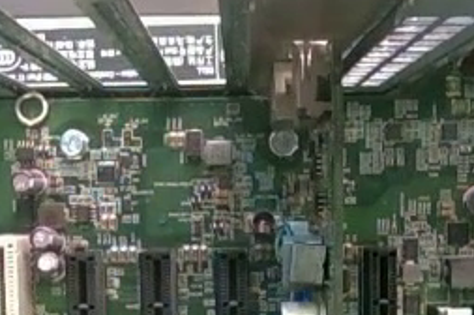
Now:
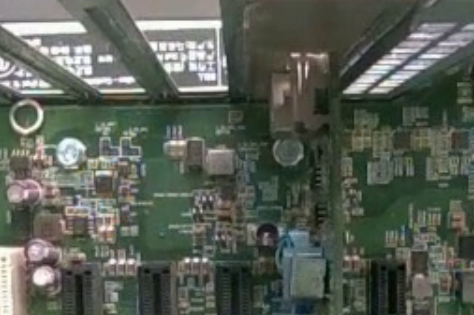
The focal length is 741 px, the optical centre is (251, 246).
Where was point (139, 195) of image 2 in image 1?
[140, 185]
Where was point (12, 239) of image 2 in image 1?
[17, 226]
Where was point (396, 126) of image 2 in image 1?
[387, 118]
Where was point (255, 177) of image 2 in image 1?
[252, 167]
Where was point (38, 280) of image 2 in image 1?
[43, 266]
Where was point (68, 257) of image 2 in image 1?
[71, 244]
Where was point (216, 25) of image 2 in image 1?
[214, 20]
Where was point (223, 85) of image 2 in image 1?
[221, 78]
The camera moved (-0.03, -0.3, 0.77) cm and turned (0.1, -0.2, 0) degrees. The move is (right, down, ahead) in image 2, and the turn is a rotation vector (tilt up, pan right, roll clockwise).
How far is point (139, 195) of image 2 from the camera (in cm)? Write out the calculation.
In image 1: (140, 185)
Lens distortion: small
With the camera's turn undone = (140, 185) rotated by (-0.1, 0.2, 0) degrees = (143, 186)
Parallax in y = 186 - 195 = -9 px, too small to triangulate
Depth ≈ 19.9 cm
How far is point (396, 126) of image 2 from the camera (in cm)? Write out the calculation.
In image 1: (387, 118)
Lens distortion: small
With the camera's turn undone = (387, 118) rotated by (-0.1, 0.2, 0) degrees = (390, 119)
Parallax in y = 119 - 126 = -7 px, too small to triangulate
Depth ≈ 19.9 cm
